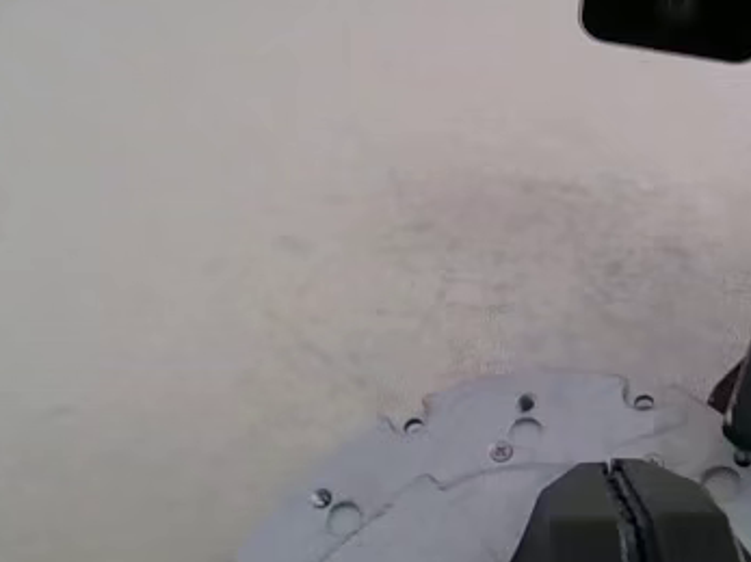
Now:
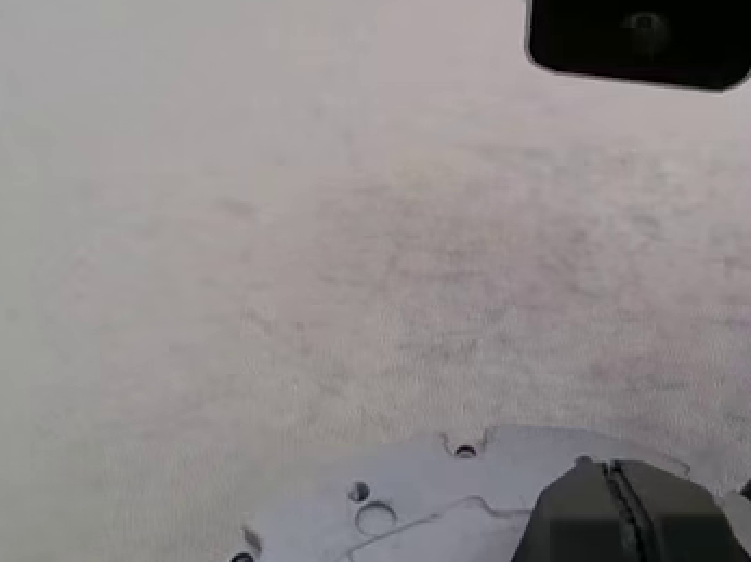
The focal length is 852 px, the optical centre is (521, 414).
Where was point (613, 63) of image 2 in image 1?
moved
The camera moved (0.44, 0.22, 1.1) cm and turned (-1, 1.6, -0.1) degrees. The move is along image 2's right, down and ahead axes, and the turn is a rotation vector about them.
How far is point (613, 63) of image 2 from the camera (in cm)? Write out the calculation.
In image 1: it moved, so can't triangulate
Estimated depth ≈ 13.5 cm
